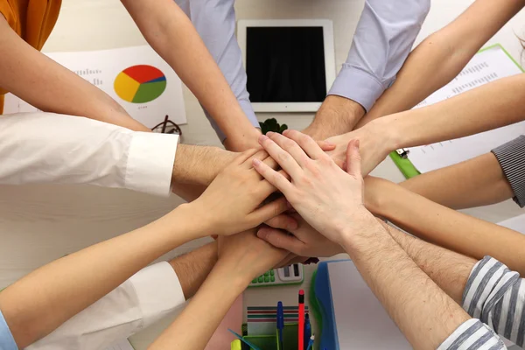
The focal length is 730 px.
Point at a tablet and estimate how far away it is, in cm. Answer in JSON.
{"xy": [287, 63], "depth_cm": 131.0}
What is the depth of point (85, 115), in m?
1.076
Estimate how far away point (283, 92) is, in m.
1.286
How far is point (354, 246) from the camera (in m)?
0.963
